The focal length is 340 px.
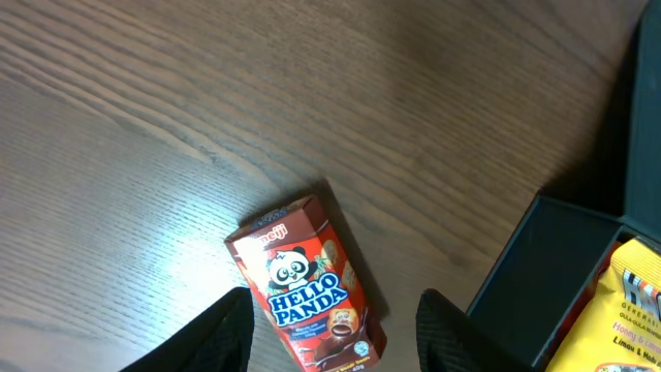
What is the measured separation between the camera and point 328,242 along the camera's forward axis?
0.824 feet

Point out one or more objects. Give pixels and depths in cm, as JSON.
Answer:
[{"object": "box", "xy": [305, 284], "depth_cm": 24.8}]

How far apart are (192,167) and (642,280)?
346 mm

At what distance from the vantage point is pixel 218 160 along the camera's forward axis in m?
0.269

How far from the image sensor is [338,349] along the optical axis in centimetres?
26.0

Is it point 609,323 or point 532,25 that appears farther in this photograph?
point 532,25

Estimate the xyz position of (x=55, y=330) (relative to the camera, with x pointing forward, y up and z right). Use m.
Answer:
(0.286, -0.123, -0.239)

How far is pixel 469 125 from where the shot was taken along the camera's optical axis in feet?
0.908

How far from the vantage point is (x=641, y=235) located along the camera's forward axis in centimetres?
21.7

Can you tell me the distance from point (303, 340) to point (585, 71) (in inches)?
12.43

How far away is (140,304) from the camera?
0.286 m

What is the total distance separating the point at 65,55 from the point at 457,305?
0.379m

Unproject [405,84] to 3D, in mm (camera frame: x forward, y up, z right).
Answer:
(267, 82, 58)

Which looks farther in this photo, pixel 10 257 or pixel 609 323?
pixel 10 257

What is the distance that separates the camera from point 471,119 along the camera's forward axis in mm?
276

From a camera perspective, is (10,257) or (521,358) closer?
(521,358)

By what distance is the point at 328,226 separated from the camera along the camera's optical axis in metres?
0.257

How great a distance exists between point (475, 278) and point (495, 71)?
0.179 m
